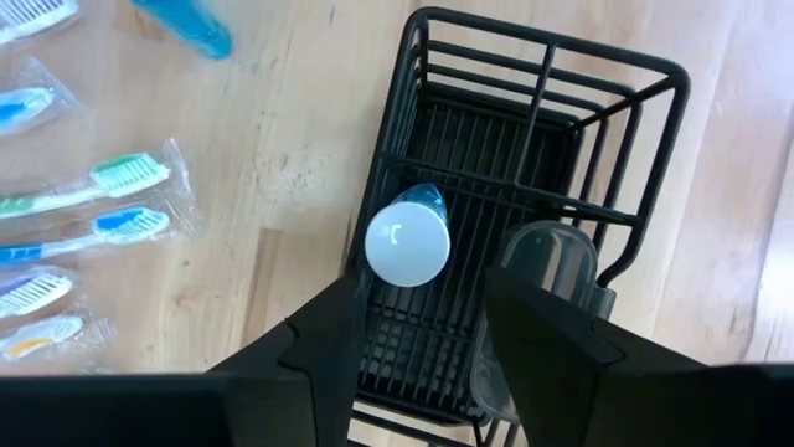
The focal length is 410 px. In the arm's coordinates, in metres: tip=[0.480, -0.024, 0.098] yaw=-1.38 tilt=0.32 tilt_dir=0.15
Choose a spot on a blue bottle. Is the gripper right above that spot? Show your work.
Blue bottle: pixel (182, 24)
Spot straight below the gripper: (412, 248)
Error right in the picture ≈ -0.095 m
Error up in the picture ≈ 0.095 m
Picture right, in the arm's axes = (cos(yaw), sin(yaw)) = (cos(-1.38), sin(-1.38)) = (0.190, -0.982)
Picture up, in the arm's axes = (-sin(yaw), cos(yaw)) = (0.982, 0.190)
Move = error right × picture right + error up × picture up = -0.095 × (0.190, -0.982) + 0.095 × (0.982, 0.190) = (0.075, 0.111) m
New position = tip + move = (0.480, -0.024) + (0.075, 0.111) = (0.555, 0.087) m
Distance to move = √(0.075² + 0.111²) = 0.134 m
Lined up (within 0.02 m)? 0.134 ≥ 0.02, so no
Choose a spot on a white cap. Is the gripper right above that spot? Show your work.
White cap: pixel (406, 240)
Spot straight below the gripper: (412, 248)
Error right in the picture ≈ -0.008 m
Error up in the picture ≈ 0.014 m
Picture right, in the arm's axes = (cos(yaw), sin(yaw)) = (cos(-1.38), sin(-1.38)) = (0.190, -0.982)
Picture up, in the arm's axes = (-sin(yaw), cos(yaw)) = (0.982, 0.190)
Move = error right × picture right + error up × picture up = -0.008 × (0.190, -0.982) + 0.014 × (0.982, 0.190) = (0.012, 0.011) m
New position = tip + move = (0.480, -0.024) + (0.012, 0.011) = (0.492, -0.013) m
Distance to move = √(0.012² + 0.011²) = 0.016 m
Lined up (within 0.02 m)? 0.016 < 0.02, so yes
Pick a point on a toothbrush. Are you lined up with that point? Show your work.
Toothbrush: pixel (128, 225)
Spot straight below the gripper: (412, 248)
Error right in the picture ≈ -0.141 m
Error up in the picture ≈ 0.013 m
Picture right, in the arm's axes = (cos(yaw), sin(yaw)) = (cos(-1.38), sin(-1.38)) = (0.190, -0.982)
Picture up, in the arm's axes = (-sin(yaw), cos(yaw)) = (0.982, 0.190)
Move = error right × picture right + error up × picture up = -0.141 × (0.190, -0.982) + 0.013 × (0.982, 0.190) = (-0.014, 0.141) m
New position = tip + move = (0.480, -0.024) + (-0.014, 0.141) = (0.466, 0.117) m
Distance to move = √((-0.014)² + 0.141²) = 0.142 m
Lined up (within 0.02 m)? 0.142 ≥ 0.02, so no
